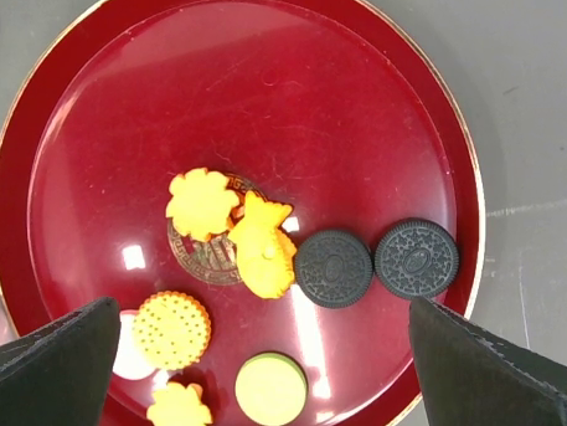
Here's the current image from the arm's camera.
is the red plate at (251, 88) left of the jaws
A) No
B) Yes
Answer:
B
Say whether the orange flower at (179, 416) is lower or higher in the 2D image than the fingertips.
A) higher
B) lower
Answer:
B
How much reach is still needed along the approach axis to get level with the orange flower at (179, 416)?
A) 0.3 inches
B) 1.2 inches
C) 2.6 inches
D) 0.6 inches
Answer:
B
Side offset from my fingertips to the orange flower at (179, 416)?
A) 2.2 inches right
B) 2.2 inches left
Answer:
B
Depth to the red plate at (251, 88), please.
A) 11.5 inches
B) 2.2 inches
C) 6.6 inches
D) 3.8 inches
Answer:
A
